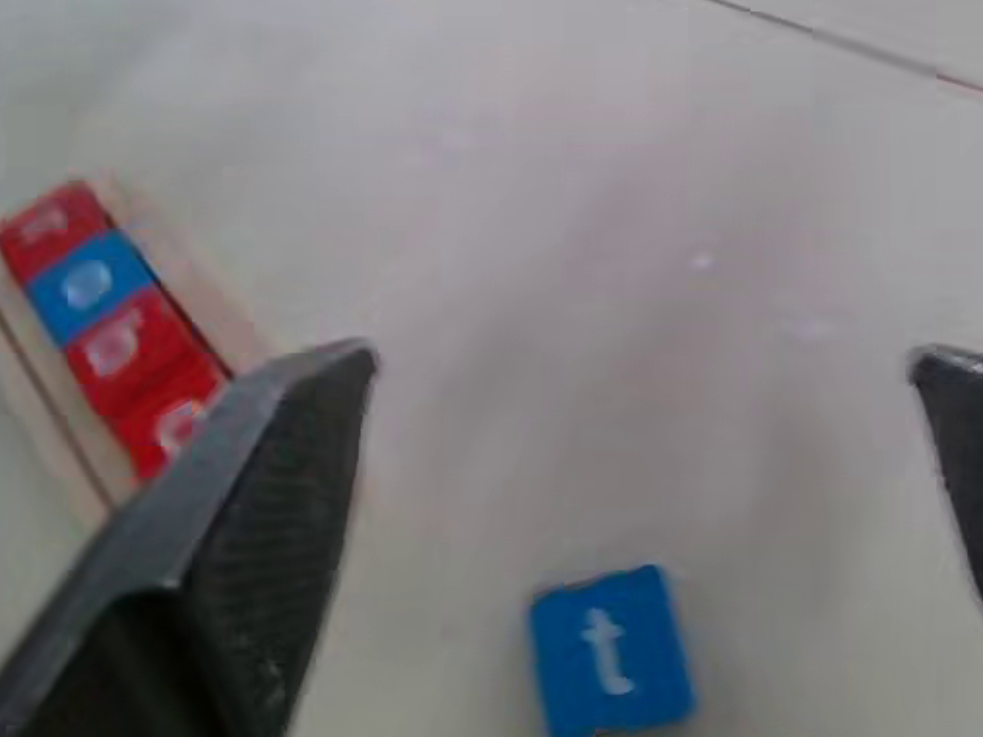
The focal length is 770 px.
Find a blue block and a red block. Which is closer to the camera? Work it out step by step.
Blue block: at (609, 652), depth ≈ 15.4 cm
Red block: at (35, 235), depth ≈ 24.8 cm
Depths: 15.4 < 24.8
Closer: blue block
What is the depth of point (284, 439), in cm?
7.0
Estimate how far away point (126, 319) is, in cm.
22.5
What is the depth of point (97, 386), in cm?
21.3
